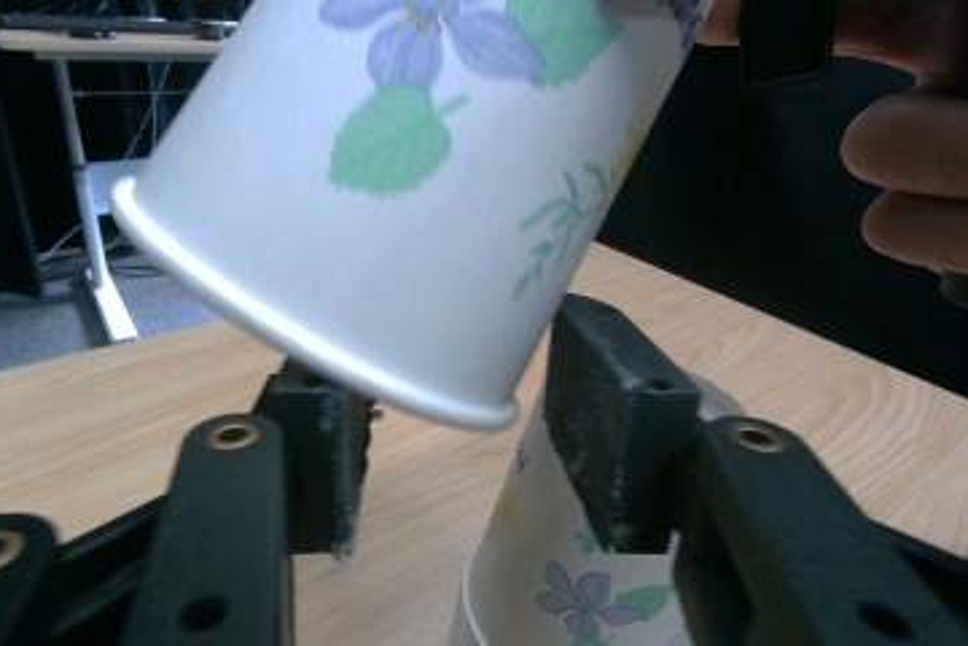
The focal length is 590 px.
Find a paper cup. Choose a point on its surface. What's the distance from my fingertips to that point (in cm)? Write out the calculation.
Where the fingertips would meet: pixel (456, 362), depth ≈ 11.4 cm
Paper cup: pixel (372, 189), depth ≈ 8.5 cm
Ahead = object depth − fingertip depth = 8.5 − 11.4 = -2.9 cm
Right of the fingertips ≈ -1.5 cm
Down from the fingertips ≈ -2.7 cm
Total distance = √(ahead² + right² + down²) = √((-2.9)² + (-1.5)² + (-2.7)²) = 4.2 cm
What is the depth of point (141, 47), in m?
1.202
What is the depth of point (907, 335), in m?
1.099
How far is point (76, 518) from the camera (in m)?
0.313
